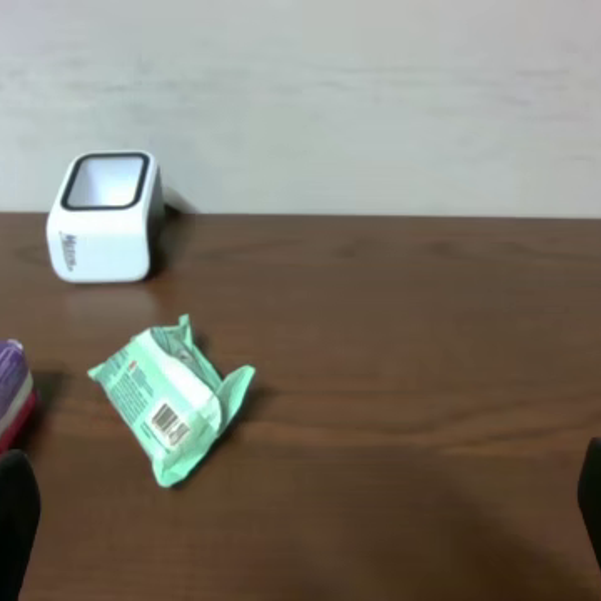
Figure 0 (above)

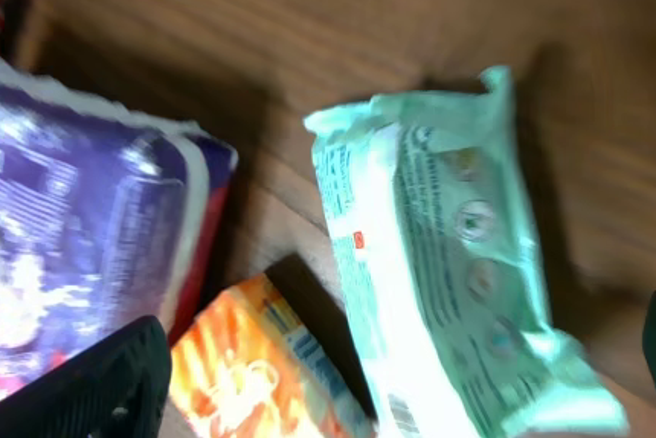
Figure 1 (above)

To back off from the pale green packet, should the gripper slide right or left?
left
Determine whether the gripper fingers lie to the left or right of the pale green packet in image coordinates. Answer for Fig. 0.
right
